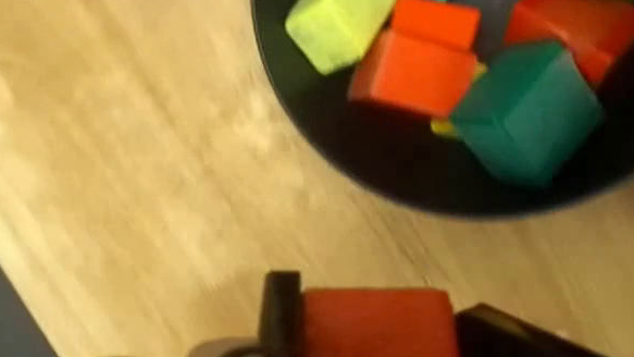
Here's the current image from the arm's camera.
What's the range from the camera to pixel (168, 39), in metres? It's roughly 0.392 m from the lens.
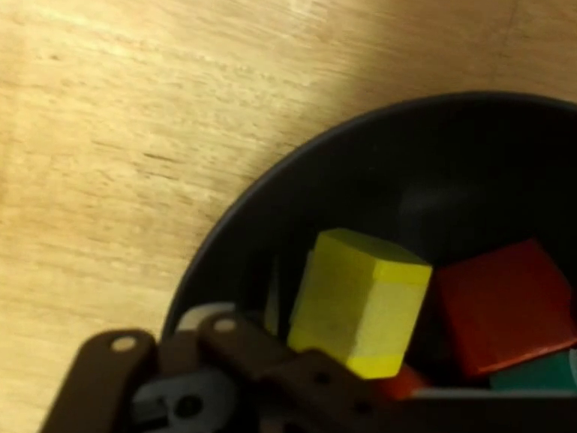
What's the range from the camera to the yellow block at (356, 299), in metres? It's roughly 0.162 m from the lens.
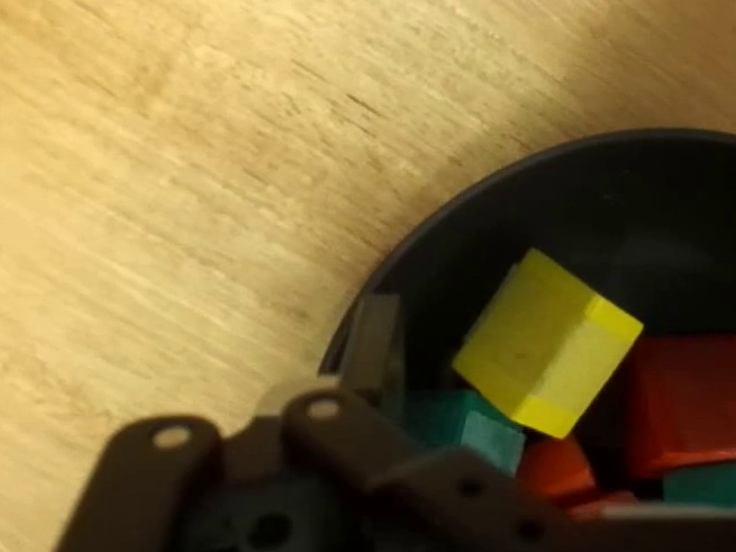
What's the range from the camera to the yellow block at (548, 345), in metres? It's roughly 0.214 m from the lens.
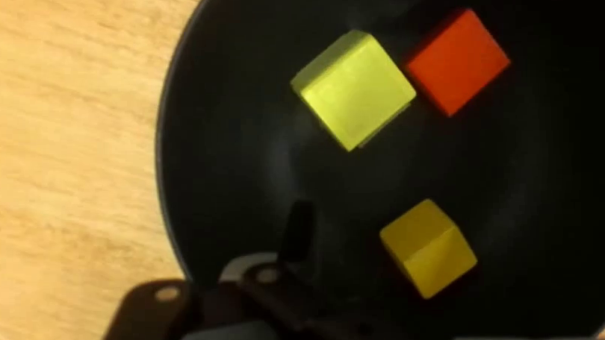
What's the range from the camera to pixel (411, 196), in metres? It's roughly 0.235 m from the lens.
